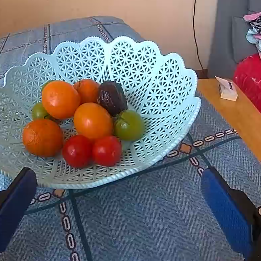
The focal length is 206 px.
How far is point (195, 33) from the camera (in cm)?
134.6
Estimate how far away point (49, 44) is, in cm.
39.5
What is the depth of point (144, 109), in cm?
22.7
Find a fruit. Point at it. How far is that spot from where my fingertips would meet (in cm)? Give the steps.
Where the fingertips would meet: pixel (118, 168), depth: about 12.9 cm
Fruit: pixel (92, 120), depth: about 18.2 cm
Ahead = object depth - fingertip depth = 18.2 - 12.9 = 5.3 cm
Right of the fingertips: about -2.2 cm
Down from the fingertips: about -2.9 cm
Straight-line distance = sqrt(ahead^2 + right^2 + down^2) = sqrt(5.3^2 + (-2.2)^2 + (-2.9)^2) = 6.4 cm
